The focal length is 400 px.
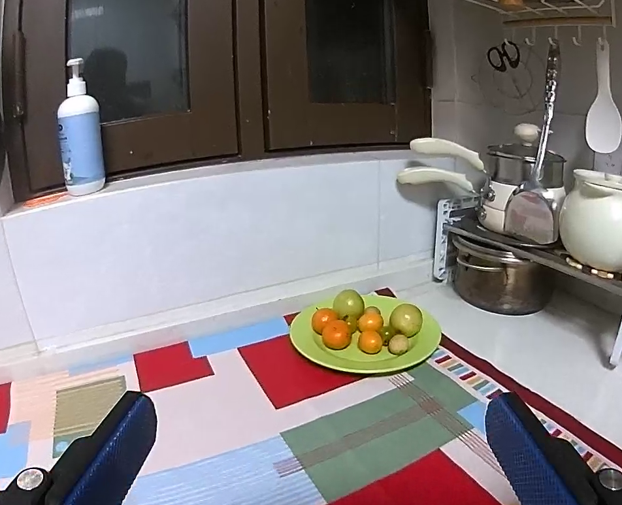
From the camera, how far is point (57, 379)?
18.71 inches

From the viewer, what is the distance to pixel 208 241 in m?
0.575

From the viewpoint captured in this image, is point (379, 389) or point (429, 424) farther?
point (379, 389)

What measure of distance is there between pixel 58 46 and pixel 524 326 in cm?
85.3

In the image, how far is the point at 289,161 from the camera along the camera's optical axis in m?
0.630

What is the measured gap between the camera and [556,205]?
53.3 centimetres

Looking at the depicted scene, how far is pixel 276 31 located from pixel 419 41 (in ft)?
1.006

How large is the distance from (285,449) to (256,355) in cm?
19.0

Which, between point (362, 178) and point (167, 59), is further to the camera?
point (362, 178)

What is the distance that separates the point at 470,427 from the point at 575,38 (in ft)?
2.007

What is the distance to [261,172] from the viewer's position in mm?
583

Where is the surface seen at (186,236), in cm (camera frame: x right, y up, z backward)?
(-17.8, 2.5, -55.7)

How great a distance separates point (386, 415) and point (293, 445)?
0.369 feet

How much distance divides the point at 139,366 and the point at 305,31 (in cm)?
59.2

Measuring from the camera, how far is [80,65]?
0.439m

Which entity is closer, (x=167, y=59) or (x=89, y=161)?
(x=89, y=161)

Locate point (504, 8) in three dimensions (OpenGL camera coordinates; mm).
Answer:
(281, 370, -466)

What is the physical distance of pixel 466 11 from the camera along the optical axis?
2.108 feet

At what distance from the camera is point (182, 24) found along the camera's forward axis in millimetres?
530

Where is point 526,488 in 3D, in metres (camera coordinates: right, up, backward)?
(0.052, -0.056, -0.074)

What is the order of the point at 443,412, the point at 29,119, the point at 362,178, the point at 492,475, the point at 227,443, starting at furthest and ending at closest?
1. the point at 362,178
2. the point at 29,119
3. the point at 443,412
4. the point at 227,443
5. the point at 492,475

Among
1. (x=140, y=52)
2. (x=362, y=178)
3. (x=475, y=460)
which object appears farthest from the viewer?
(x=362, y=178)

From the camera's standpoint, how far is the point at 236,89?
0.597 meters
